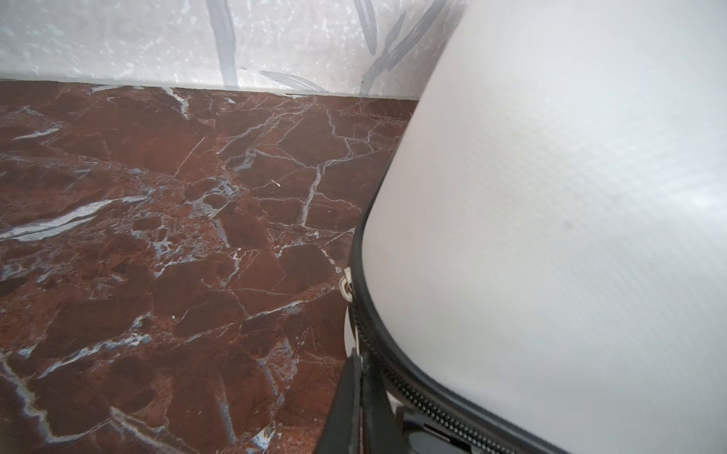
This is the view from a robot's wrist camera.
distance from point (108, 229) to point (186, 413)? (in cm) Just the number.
15.5

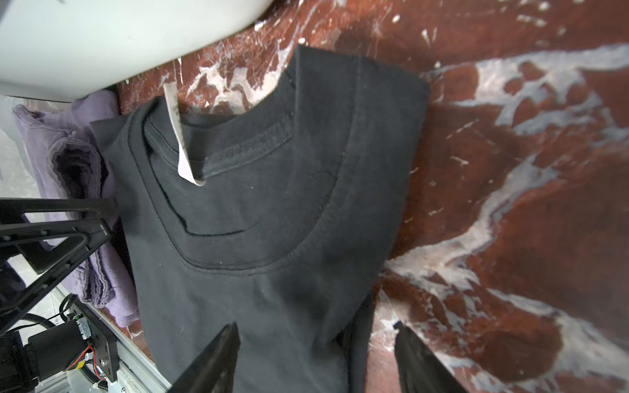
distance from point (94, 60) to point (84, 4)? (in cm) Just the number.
6.6

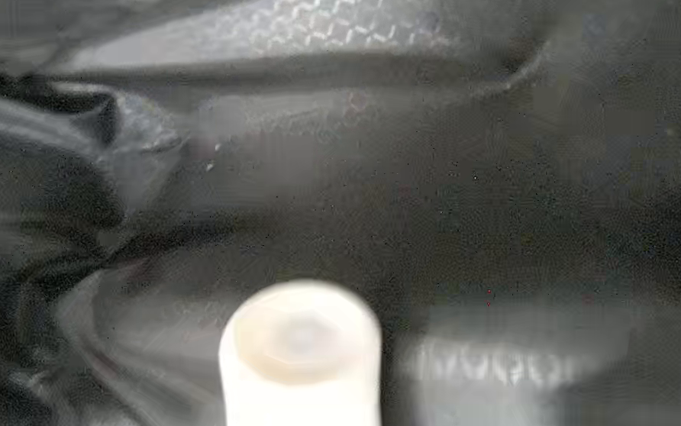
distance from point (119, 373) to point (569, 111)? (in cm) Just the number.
17.5

